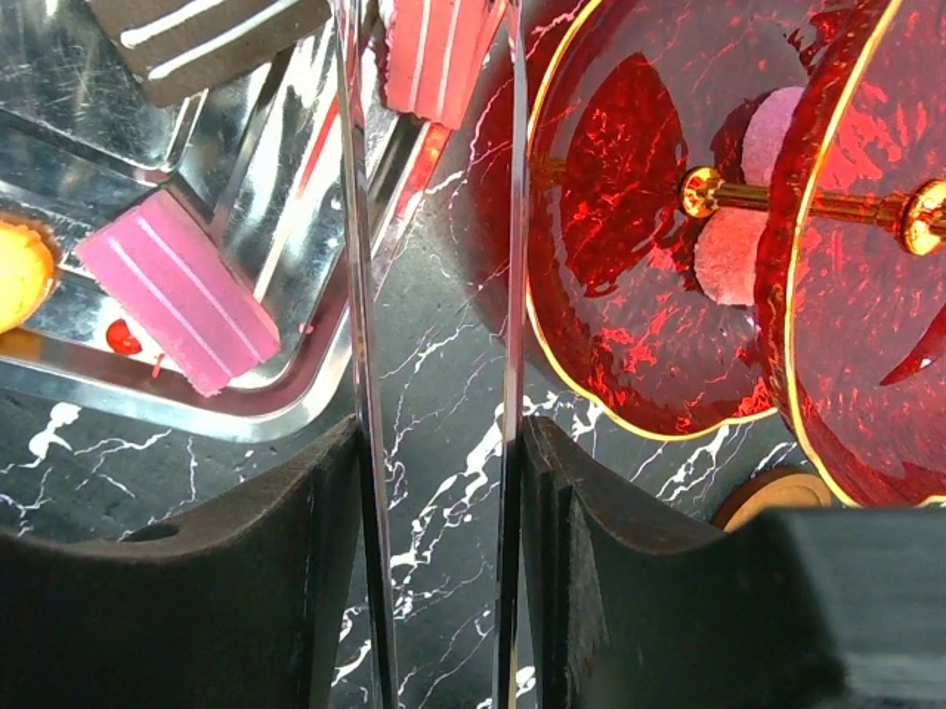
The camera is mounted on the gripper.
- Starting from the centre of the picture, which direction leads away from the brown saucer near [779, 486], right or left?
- left
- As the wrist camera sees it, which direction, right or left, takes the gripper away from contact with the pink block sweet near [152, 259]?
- right
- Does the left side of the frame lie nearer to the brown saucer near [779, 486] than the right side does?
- no
